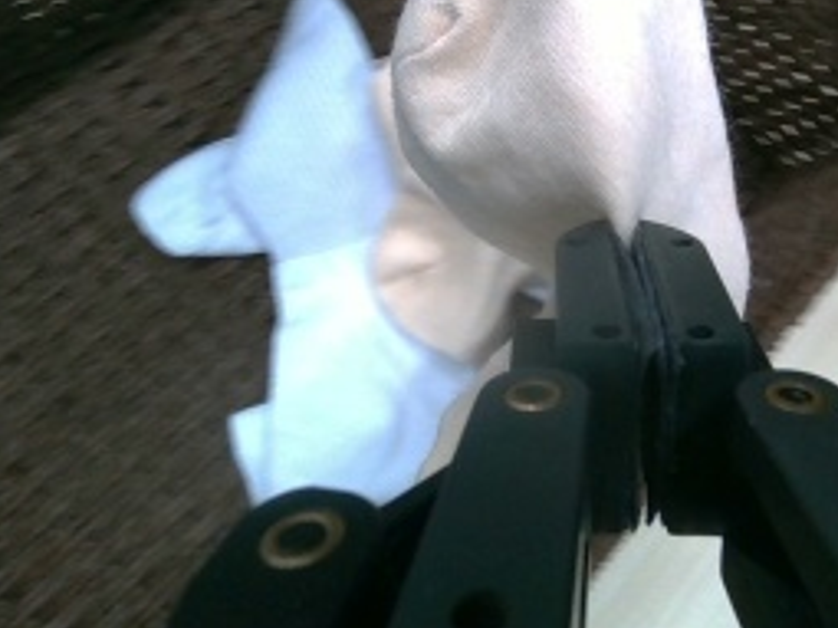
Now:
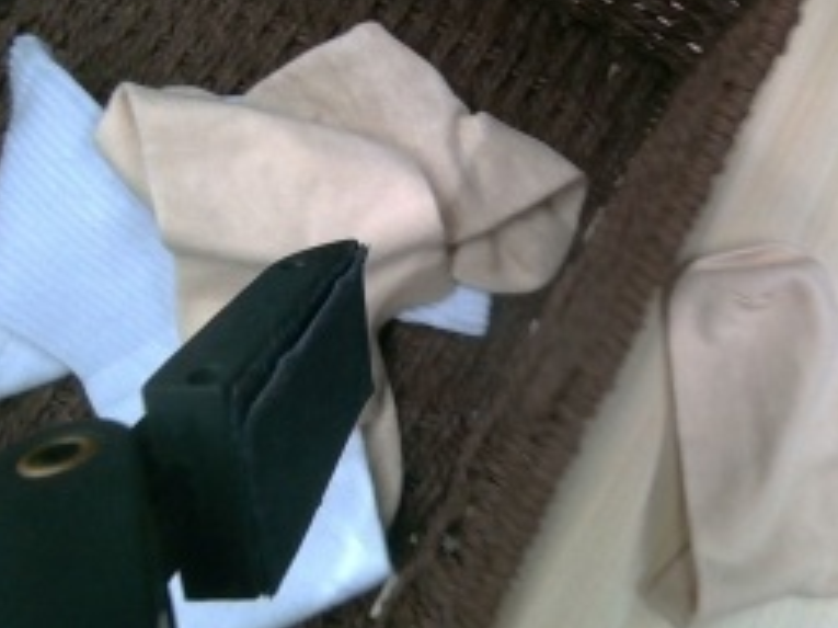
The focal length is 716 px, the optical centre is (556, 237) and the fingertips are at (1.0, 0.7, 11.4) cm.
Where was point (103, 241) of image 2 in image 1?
[332, 159]
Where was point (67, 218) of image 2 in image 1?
[313, 132]
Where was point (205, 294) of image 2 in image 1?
[406, 225]
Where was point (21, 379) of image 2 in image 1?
[221, 246]
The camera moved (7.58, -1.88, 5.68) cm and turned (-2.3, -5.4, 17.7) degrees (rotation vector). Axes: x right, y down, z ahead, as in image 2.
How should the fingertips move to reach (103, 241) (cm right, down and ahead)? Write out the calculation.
Match in image 1: (332, 159)
Lens distortion: small
With the camera's turn undone = (332, 159) rotated by (2.3, 5.4, -17.7) degrees = (386, 193)
Shift in x = 386 - 103 = 283 px
Pixels from centre = 386 - 556 = -170 px
Depth = (focal length · move right - pixels from centre · move ahead) / shift = (716 · 7.58 - (-170) · 5.68) / 283 = (5427.28 - (-965.6)) / 283 = 6392.88 / 283 = 22.6 cm
Right of the camera = (x - centre x) · depth / focal length = (103 - 556) · 22.6 / 716 = -14.3 cm
Down from the camera = (y - centre y) · depth / focal length = (241 - 237) · 22.6 / 716 = 0.1 cm
From the fingertips = (right, down, depth) - fingertips = (-14.3, 0.1, 22.6) - (1.0, 0.7, 11.4) = (-15.3, -0.6, 11.2) cm
Would the fingertips close on that exact spot? no
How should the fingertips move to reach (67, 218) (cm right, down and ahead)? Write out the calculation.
Match in image 1: (313, 132)
Lens distortion: small
With the camera's turn undone = (313, 132) rotated by (2.3, 5.4, -17.7) degrees = (360, 173)
Shift in x = 360 - 67 = 293 px
Pixels from centre = 360 - 556 = -196 px
Depth = (focal length · move right - pixels from centre · move ahead) / shift = (716 · 7.58 - (-196) · 5.68) / 293 = (5427.28 - (-1113.28)) / 293 = 6540.56 / 293 = 22.3 cm
Right of the camera ≈ -15.4 cm
Down from the camera ≈ -0.6 cm
From the fingertips = (right, down, depth) - fingertips = (-15.4, -0.6, 22.3) - (1.0, 0.7, 11.4) = (-16.4, -1.3, 10.9) cm
Would the fingertips close on that exact spot? no
